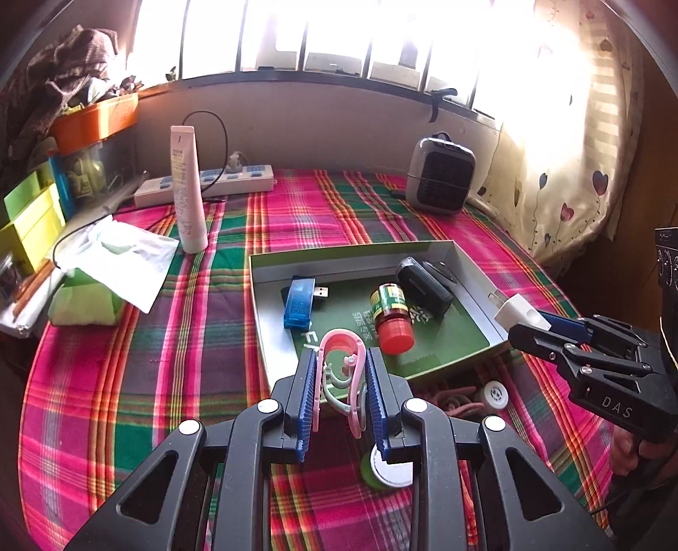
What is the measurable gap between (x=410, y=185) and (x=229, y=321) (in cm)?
36.5

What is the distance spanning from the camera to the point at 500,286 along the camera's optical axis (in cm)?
31.2

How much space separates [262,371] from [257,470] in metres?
0.143

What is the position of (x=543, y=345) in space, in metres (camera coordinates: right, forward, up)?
(0.129, 0.123, -0.036)

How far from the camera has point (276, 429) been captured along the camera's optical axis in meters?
0.070

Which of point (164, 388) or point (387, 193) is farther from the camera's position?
point (387, 193)

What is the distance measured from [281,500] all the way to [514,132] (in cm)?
80.2

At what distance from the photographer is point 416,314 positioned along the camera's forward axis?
0.250 metres

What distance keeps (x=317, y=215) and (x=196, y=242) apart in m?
0.175

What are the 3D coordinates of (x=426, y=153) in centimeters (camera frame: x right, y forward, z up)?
(14.6, 37.1, 22.2)

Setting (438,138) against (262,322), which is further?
(438,138)

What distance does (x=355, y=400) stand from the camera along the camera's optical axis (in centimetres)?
10.1

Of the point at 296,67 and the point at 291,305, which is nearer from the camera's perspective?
the point at 291,305

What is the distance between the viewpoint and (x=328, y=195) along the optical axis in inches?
16.91

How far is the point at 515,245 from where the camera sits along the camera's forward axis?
42.4 cm

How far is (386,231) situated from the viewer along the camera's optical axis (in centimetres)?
36.3

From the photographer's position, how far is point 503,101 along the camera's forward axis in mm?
448

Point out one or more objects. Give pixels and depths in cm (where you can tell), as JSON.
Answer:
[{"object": "power strip", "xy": [204, 184]}, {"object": "shallow green-bottomed box", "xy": [263, 296], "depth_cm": 23.8}]
